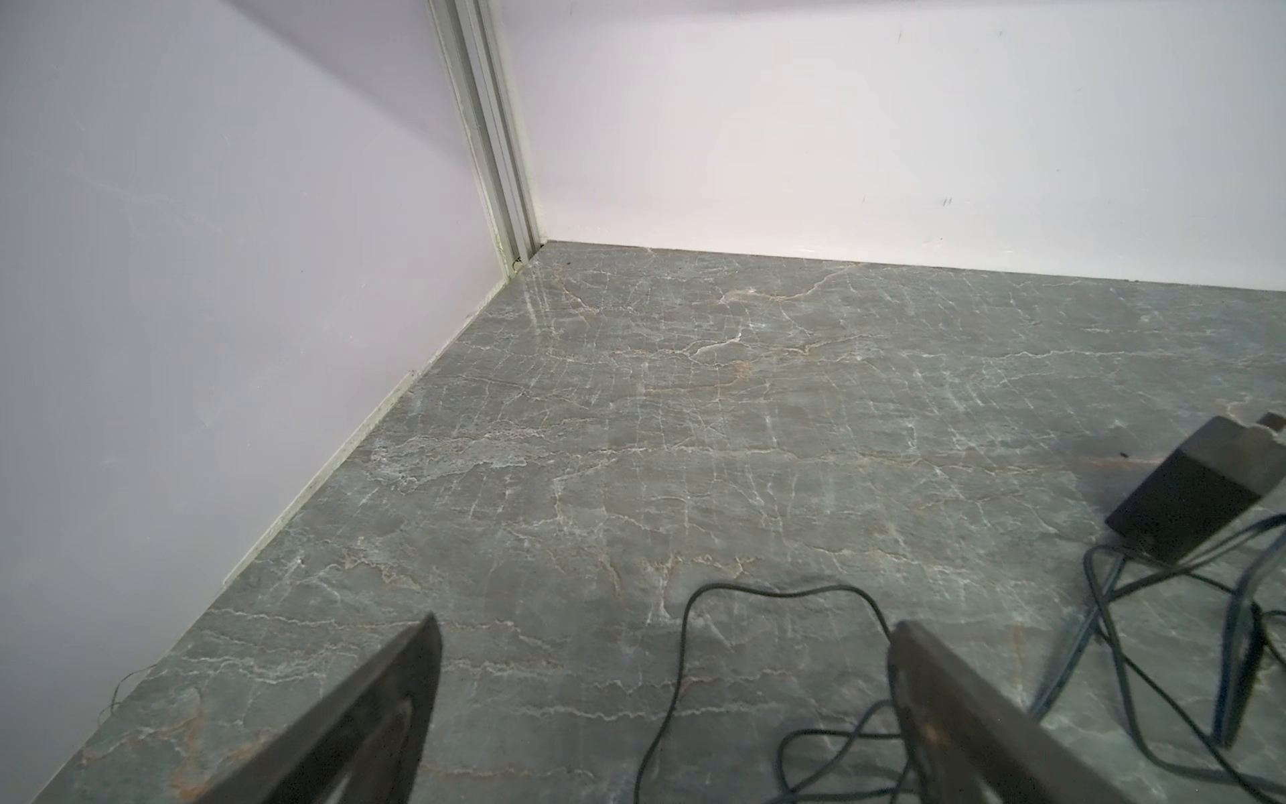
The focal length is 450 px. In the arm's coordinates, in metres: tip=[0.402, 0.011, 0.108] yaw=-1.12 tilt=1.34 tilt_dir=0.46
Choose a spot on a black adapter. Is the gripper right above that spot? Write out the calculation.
Black adapter: at (1163, 528)
Going straight down, the gripper lands at: (663, 784)
Offset right in the picture ≈ 0.215 m
Offset up in the picture ≈ 0.070 m
Picture right, in the arm's axes = (cos(yaw), sin(yaw)) = (cos(-1.12), sin(-1.12)) = (0.436, -0.900)
Picture up, in the arm's axes = (-sin(yaw), cos(yaw)) = (0.900, 0.436)
Move = offset right · picture right + offset up · picture up = 0.215 · (0.436, -0.900) + 0.070 · (0.900, 0.436) = (0.157, -0.163) m
New position = tip + move = (0.402, 0.011) + (0.157, -0.163) = (0.559, -0.152) m
Length of the move = √(0.157² + (-0.163)²) = 0.226 m
Lined up (within 0.02 m)? 0.226 ≥ 0.02, so no
